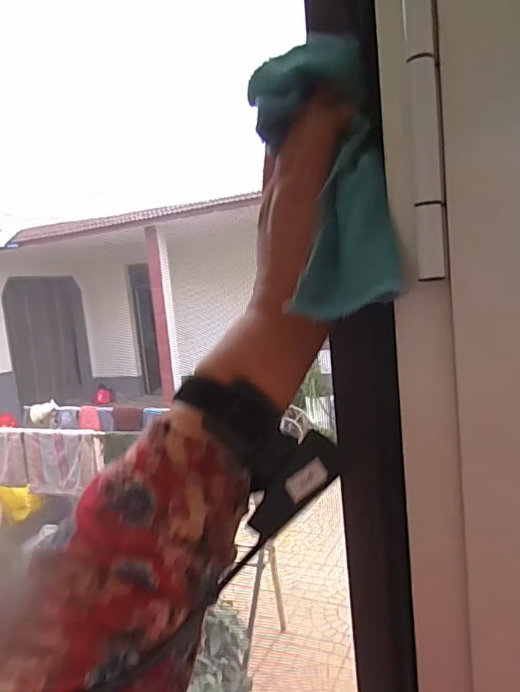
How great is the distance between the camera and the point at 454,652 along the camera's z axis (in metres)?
0.297

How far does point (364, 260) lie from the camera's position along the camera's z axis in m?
0.270

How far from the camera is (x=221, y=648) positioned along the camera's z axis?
1694 millimetres

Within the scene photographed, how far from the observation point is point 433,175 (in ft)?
0.846

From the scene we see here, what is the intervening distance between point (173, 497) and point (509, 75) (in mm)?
260

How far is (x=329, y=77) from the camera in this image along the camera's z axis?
0.305 meters

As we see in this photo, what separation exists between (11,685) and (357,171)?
295mm

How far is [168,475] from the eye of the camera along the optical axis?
25.3cm

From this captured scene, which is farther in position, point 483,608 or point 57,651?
point 483,608

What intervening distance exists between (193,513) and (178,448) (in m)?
0.033

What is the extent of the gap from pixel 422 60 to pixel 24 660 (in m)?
0.330

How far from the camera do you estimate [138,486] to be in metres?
0.251

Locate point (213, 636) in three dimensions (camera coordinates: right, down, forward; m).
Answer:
(-0.155, 0.970, 1.696)

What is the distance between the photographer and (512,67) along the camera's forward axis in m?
0.242

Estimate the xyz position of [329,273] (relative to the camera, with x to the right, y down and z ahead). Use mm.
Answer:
(39, -40, 282)

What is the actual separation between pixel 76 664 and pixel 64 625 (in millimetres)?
16

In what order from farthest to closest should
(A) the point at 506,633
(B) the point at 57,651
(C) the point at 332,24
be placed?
1. (C) the point at 332,24
2. (A) the point at 506,633
3. (B) the point at 57,651

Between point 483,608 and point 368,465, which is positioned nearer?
point 483,608

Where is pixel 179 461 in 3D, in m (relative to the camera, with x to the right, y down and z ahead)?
(-0.041, 0.059, 0.257)

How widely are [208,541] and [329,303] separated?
140mm

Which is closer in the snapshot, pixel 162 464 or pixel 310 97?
pixel 162 464

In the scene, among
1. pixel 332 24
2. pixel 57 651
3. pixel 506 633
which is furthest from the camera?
pixel 332 24

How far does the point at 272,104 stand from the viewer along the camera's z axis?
30.5 centimetres
